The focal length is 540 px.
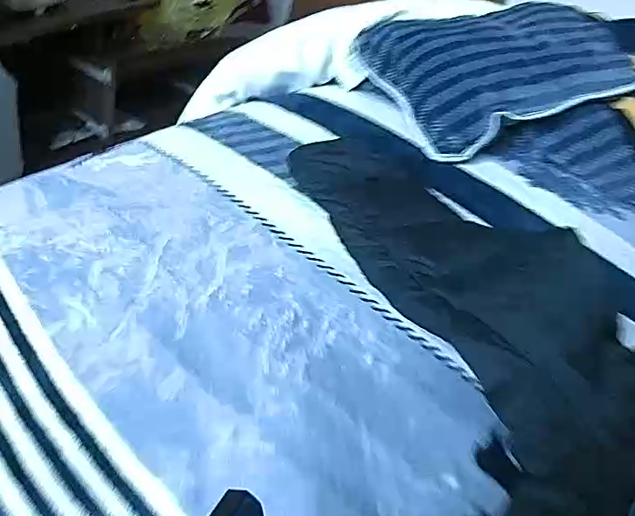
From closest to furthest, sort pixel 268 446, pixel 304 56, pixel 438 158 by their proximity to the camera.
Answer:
pixel 268 446 < pixel 438 158 < pixel 304 56

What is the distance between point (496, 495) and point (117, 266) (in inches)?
13.62

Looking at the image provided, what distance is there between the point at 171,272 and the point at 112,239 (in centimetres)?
7.7

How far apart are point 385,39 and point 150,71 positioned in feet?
2.746

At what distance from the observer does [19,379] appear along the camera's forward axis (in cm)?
32.4

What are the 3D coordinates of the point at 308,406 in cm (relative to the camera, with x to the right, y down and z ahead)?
(-0.8, 9.8, 34.9)

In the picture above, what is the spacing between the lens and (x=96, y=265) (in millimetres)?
434

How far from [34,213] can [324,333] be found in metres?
0.319

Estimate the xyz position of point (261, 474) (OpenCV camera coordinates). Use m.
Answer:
(-0.037, 0.126, 0.301)

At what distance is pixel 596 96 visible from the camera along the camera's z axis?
29.05 inches

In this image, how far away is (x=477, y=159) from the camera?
0.773 metres

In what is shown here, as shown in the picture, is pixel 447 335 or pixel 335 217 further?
pixel 335 217

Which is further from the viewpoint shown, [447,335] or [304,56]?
[304,56]

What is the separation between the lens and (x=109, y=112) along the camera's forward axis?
4.657 feet

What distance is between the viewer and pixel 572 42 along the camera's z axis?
77.1cm

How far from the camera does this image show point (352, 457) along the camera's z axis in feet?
1.049

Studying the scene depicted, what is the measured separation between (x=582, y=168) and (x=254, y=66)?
0.569 m

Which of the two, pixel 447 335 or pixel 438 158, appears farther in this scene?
pixel 438 158

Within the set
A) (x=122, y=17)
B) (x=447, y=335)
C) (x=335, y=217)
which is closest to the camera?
(x=447, y=335)

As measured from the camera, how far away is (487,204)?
0.655 metres

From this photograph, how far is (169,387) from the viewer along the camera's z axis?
34.3 cm

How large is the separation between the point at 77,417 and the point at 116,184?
304 mm

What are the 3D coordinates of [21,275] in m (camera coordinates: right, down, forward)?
(-0.254, 0.003, 0.409)
